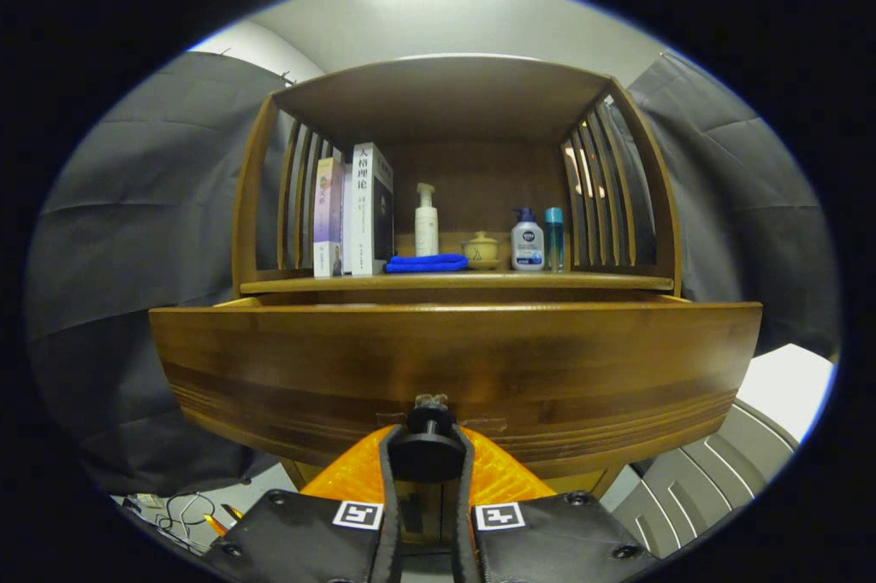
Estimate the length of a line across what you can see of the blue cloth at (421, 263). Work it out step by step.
Actual span ~ 13.5 cm
Edge pixels: (385, 265), (467, 261)
Span in the image = sqrt((467 - 385)**2 + (265 - 261)**2) = 82 px
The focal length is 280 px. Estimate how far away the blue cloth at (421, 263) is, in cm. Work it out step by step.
Distance from the camera = focal length * actual span / span in the image = 280 * 13.5 / 82 = 46.1 cm
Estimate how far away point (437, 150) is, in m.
0.56
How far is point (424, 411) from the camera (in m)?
0.14
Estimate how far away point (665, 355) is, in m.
0.14
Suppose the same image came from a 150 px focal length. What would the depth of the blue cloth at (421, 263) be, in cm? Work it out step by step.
Distance from the camera = focal length * actual span / span in the image = 150 * 13.5 / 82 = 24.7 cm
